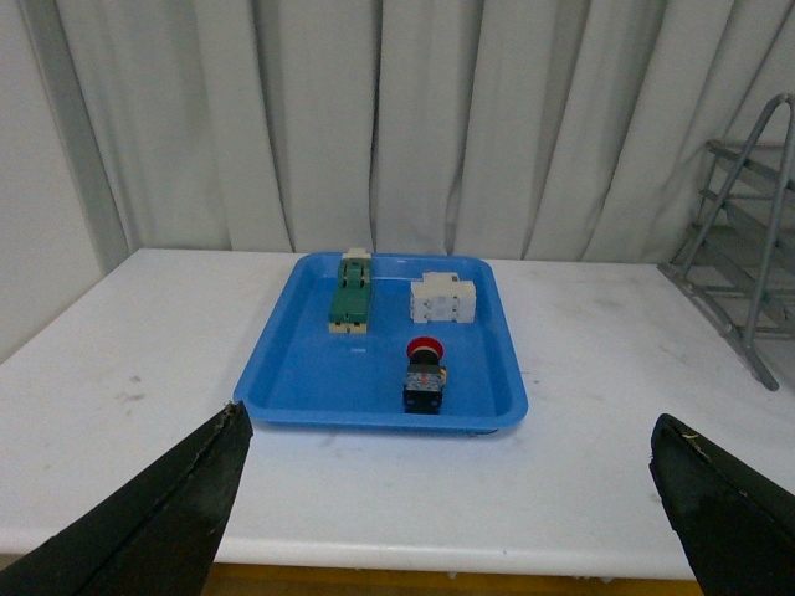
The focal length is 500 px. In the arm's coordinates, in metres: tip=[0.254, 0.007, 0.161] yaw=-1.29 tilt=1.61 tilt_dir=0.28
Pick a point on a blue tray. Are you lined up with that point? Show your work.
Blue tray: pixel (307, 375)
Spot straight below the gripper: below the image
Gap right in the image ≈ -0.095 m
Gap up in the image ≈ 0.343 m
Image right, in the arm's axes = (cos(yaw), sin(yaw)) = (cos(-1.29), sin(-1.29)) = (0.277, -0.961)
Image up, in the arm's axes = (-sin(yaw), cos(yaw)) = (0.961, 0.277)
Move = gap right × image right + gap up × image up = -0.095 × (0.277, -0.961) + 0.343 × (0.961, 0.277) = (0.303, 0.186) m
New position = tip + move = (0.254, 0.007) + (0.303, 0.186) = (0.557, 0.193) m
Length of the move = √(0.303² + 0.186²) = 0.356 m
Lined up (within 0.02 m)? 0.356 ≥ 0.02, so no
